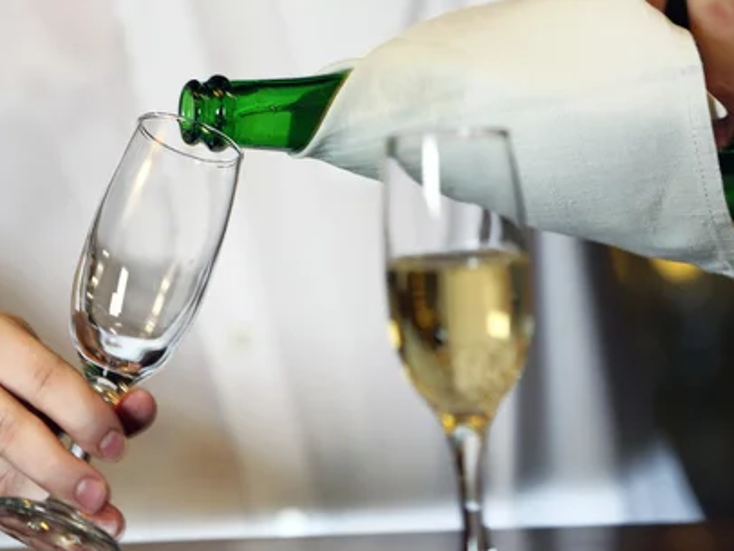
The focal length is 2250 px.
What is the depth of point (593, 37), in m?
0.96
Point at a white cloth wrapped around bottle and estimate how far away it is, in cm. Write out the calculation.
Pixel: (561, 118)
Edges: (358, 60), (716, 168)
Span in the image = sqrt((716 - 358)**2 + (168 - 60)**2) = 374 px
Real span ~ 16.0 cm
Depth = focal length * real span / span in the image = 2250 * 16.0 / 374 = 96.3 cm
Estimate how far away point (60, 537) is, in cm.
100.1
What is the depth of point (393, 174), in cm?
86.6
